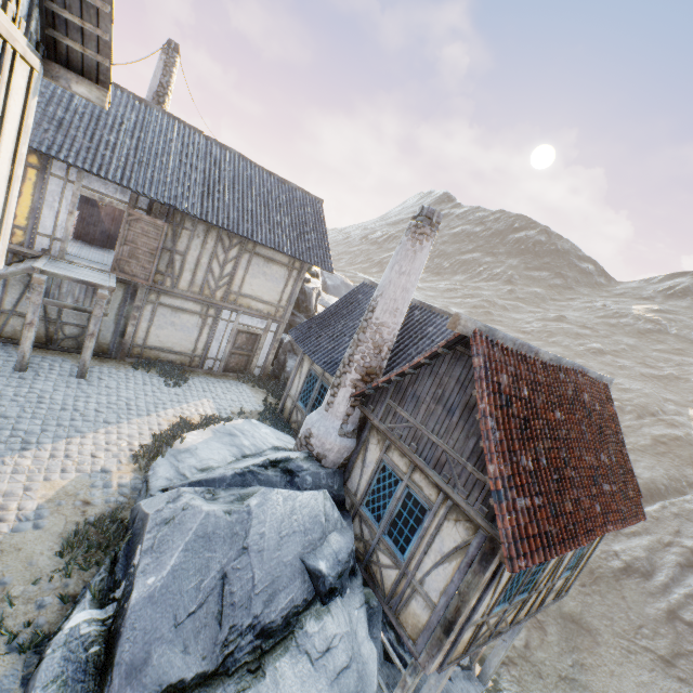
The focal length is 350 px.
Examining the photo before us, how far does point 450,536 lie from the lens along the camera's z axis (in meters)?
6.36

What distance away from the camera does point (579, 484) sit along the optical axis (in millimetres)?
7363

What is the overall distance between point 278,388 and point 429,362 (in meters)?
9.96

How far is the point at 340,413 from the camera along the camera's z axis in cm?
870

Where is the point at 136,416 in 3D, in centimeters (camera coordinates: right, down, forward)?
(-603, 201, 998)

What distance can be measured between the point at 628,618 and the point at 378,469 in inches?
961

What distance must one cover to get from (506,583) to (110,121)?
16450 millimetres

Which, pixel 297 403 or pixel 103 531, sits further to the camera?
pixel 297 403

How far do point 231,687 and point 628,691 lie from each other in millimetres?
24089

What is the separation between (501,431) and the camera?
6051mm

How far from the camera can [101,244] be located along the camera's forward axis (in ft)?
50.6

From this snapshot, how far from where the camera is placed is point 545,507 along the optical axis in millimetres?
6145

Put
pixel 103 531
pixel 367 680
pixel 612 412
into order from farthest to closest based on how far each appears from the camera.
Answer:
1. pixel 612 412
2. pixel 103 531
3. pixel 367 680

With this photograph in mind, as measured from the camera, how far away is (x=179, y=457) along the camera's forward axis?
8.43 meters

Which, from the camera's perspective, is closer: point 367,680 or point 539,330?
point 367,680

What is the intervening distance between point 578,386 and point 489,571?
5.54 m

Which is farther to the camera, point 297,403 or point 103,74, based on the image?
point 297,403

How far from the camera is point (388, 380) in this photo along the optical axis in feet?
25.8

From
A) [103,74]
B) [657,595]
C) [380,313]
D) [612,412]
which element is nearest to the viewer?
[103,74]

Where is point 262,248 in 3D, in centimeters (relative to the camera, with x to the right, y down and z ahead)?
(-336, -392, 1387)

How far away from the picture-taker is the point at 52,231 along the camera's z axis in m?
10.4

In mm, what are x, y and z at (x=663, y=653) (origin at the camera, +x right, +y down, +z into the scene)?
(17481, 16944, 19125)

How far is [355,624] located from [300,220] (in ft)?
46.5
